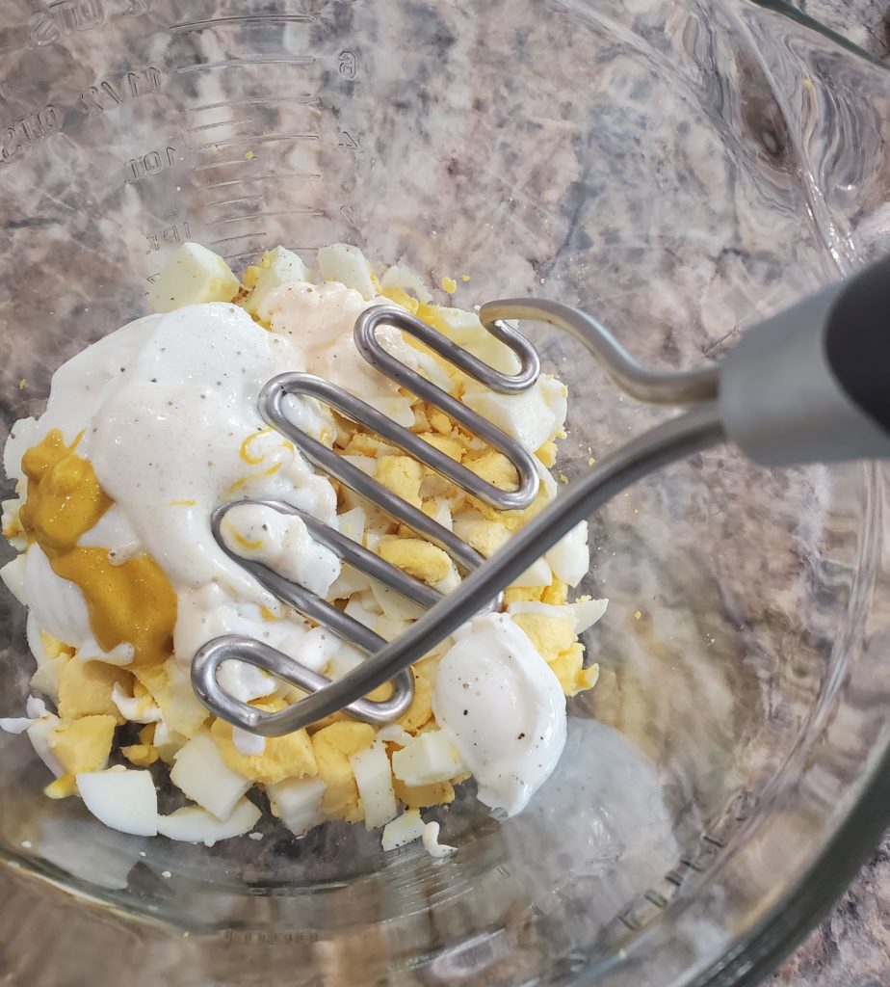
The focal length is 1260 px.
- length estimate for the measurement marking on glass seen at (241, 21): 32 mm
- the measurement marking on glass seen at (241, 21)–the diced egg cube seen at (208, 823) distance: 172 mm
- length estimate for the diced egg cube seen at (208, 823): 20 mm
